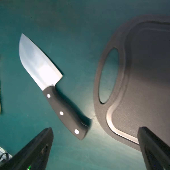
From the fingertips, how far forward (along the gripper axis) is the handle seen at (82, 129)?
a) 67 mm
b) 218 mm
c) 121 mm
a
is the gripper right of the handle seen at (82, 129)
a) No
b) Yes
b
